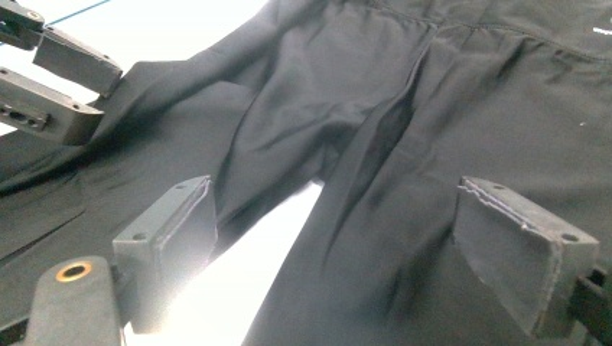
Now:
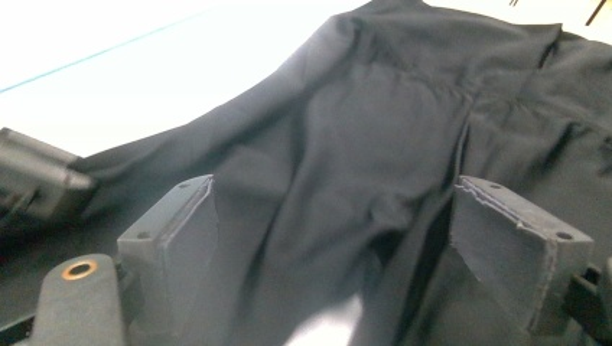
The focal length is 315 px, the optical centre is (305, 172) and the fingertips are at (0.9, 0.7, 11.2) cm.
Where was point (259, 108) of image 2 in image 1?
[235, 49]
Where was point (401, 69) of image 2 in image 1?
[372, 6]
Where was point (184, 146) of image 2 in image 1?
[171, 85]
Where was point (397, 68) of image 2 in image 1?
[368, 5]
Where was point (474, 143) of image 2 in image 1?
[433, 61]
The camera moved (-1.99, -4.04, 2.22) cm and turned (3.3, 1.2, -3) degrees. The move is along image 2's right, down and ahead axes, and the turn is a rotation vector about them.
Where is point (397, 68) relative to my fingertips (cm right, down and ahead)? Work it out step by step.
In image 1: (368, 5)
Lens distortion: small
Without the rotation = (368, 5) rotated by (-3.3, -1.2, 3) degrees = (367, 31)
Parallax in y = 31 - 68 = -37 px
Pixels from centre = 31 - 172 = -141 px
Depth = (focal length * move down - pixels from centre * move ahead) / parallax = (315 * (-4.04) - (-141) * 2.22) / (-37) = (-1272.6 - (-313.02)) / (-37) = -959.58 / (-37) = 25.9 cm
Right of the camera = (x - centre x) * depth / focal length = (397 - 305) * 25.9 / 315 = 7.6 cm
Down from the camera = (y - centre y) * depth / focal length = (68 - 172) * 25.9 / 315 = -8.6 cm
Offset = (right, down, depth) - fingertips = (7.6, -8.6, 25.9) - (0.9, 0.7, 11.2) = (6.7, -9.3, 14.7) cm
Would closing now pinch that exact spot? no
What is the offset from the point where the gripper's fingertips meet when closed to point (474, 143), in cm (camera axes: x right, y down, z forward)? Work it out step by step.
In image 1: (433, 61)
Lens distortion: small
Without the rotation = (433, 61) rotated by (-3.3, -1.2, 3) degrees = (428, 88)
Parallax in y = 88 - 143 = -55 px
Pixels from centre = 88 - 172 = -84 px
Depth = (focal length * move down - pixels from centre * move ahead) / parallax = (315 * (-4.04) - (-84) * 2.22) / (-55) = (-1272.6 - (-186.48)) / (-55) = -1086.12 / (-55) = 19.7 cm
Right of the camera = (x - centre x) * depth / focal length = (474 - 305) * 19.7 / 315 = 10.6 cm
Down from the camera = (y - centre y) * depth / focal length = (143 - 172) * 19.7 / 315 = -1.8 cm
Offset = (right, down, depth) - fingertips = (10.6, -1.8, 19.7) - (0.9, 0.7, 11.2) = (9.7, -2.5, 8.5) cm
Would closing now pinch that exact spot? no
